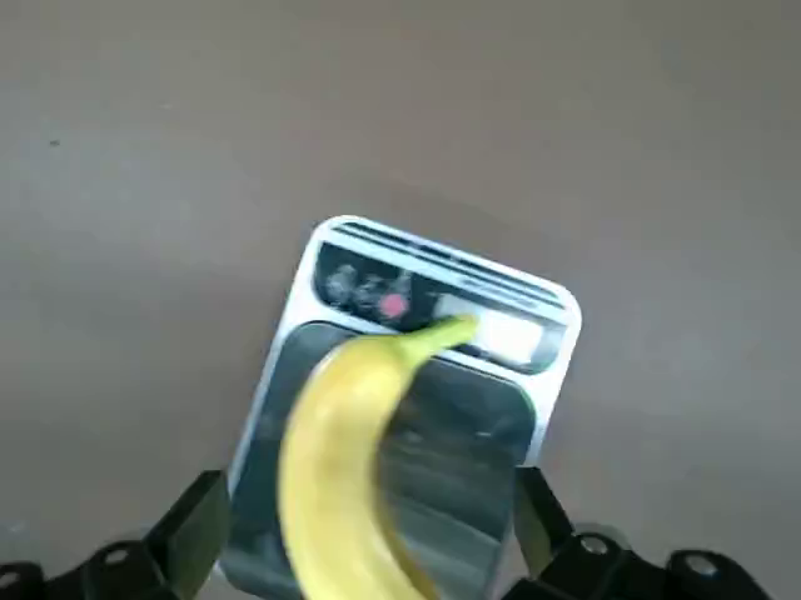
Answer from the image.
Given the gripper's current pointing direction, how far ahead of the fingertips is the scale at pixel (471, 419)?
9.7 cm
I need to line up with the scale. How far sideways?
4.4 cm to the right
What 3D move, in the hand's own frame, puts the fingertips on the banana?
1.5 cm to the left / 5.6 cm down / 4.0 cm forward
